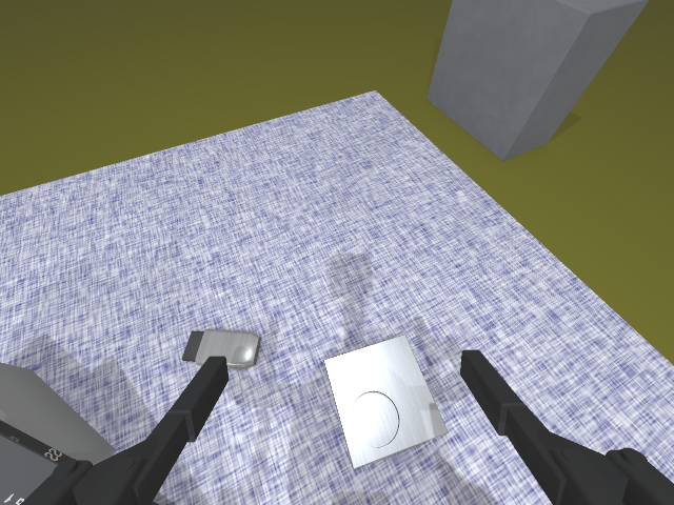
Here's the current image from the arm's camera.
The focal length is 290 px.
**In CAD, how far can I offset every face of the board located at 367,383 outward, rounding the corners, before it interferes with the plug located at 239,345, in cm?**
About 5 cm

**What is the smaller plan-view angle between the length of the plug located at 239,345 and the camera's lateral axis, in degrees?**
About 4°

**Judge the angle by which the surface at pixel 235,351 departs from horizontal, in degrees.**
About 0°

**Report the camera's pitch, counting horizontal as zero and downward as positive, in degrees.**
About 57°

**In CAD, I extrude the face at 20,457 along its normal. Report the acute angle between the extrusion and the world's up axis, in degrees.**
About 32°

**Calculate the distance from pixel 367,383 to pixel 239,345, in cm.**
About 10 cm

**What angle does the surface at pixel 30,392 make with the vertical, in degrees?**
About 0°

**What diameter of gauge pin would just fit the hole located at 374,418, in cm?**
About 3 cm

